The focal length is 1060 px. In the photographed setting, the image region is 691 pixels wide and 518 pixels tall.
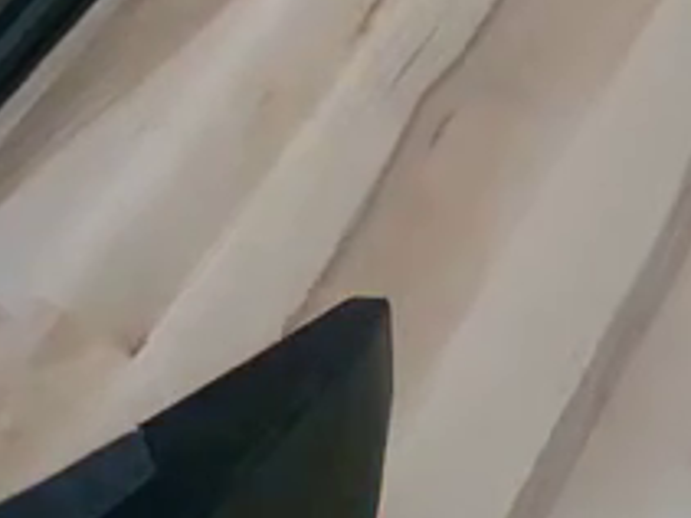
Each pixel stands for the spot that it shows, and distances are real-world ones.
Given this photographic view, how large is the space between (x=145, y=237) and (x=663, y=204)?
18.3 centimetres

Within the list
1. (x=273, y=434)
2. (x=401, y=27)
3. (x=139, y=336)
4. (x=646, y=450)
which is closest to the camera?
(x=273, y=434)

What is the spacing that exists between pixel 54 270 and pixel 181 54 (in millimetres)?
91

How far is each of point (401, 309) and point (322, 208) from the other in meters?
0.05

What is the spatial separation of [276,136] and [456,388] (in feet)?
0.37

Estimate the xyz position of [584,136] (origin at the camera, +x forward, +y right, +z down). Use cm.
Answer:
(38.5, 8.9, -4.5)

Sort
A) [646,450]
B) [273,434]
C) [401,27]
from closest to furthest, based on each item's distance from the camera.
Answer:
[273,434], [646,450], [401,27]

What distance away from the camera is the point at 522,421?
0.35 meters

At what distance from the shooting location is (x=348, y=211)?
385 millimetres

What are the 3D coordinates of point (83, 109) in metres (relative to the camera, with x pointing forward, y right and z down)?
(0.407, -0.093, -0.055)

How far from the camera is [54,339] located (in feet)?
1.25

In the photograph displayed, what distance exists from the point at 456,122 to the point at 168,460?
0.33 m

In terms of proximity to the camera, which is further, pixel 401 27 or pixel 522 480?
pixel 401 27

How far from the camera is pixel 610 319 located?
362mm

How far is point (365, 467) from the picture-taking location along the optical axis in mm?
100

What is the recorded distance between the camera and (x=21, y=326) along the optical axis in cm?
38.2

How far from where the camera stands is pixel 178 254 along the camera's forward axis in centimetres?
38.5

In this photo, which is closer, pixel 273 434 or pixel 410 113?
pixel 273 434

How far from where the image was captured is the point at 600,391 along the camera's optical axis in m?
0.35

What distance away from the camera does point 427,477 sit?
13.85 inches

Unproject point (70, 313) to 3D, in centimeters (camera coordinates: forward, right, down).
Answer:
(38.2, -8.9, 1.7)

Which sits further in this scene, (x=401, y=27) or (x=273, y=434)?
(x=401, y=27)

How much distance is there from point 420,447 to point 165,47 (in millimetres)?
178
